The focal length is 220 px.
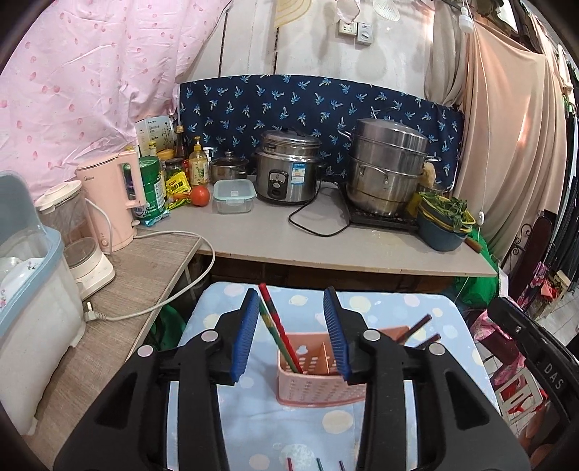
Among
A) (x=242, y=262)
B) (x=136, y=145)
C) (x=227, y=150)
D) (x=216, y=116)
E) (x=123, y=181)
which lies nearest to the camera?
(x=123, y=181)

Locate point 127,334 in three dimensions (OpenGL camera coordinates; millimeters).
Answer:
(-290, -177, -286)

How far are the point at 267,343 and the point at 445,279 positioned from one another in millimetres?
784

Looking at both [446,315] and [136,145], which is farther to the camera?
[136,145]

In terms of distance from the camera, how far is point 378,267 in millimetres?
579

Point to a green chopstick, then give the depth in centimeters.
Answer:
[270, 326], 23.0 centimeters

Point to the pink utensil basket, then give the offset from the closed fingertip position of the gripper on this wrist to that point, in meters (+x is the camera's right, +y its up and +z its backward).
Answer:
(318,384), offset (0.036, -0.152, -0.101)

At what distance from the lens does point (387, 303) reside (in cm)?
50.3

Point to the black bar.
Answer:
(554,375)

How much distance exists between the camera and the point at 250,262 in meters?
0.65

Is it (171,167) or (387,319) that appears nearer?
(387,319)

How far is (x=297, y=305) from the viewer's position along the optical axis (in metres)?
0.49

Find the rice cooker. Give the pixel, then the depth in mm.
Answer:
(288,174), 762 mm

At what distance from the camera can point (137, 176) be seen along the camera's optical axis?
46.0 cm

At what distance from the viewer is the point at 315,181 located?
0.86 meters

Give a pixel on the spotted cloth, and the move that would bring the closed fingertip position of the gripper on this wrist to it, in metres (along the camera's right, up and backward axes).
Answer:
[416,308], offset (0.326, -0.154, -0.355)

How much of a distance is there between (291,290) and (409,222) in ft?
1.71

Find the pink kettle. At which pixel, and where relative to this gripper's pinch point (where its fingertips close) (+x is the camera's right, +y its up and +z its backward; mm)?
(112, 203), offset (-453, 115, -299)

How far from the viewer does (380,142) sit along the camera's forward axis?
0.63 m

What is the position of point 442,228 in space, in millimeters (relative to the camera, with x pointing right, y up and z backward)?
(509, 23, -621)

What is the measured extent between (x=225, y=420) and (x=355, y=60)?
1.38m

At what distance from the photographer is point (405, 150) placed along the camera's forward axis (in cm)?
60.5

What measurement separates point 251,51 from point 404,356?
1.25 m
